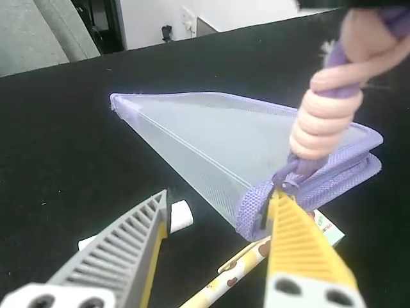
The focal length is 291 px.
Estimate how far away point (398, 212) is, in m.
0.25
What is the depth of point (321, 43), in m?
0.47
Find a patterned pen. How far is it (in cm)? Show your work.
Location: (231, 276)
Edge pixels: (220, 267), (235, 284)
Apparent span = sqrt((235 - 220)**2 + (284 - 267)**2) = 23 px
Actual span ~ 1.5 cm
Distance from the camera = focal length * actual span / apparent span = 291 * 1.5 / 23 = 19.0 cm
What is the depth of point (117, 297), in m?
0.07
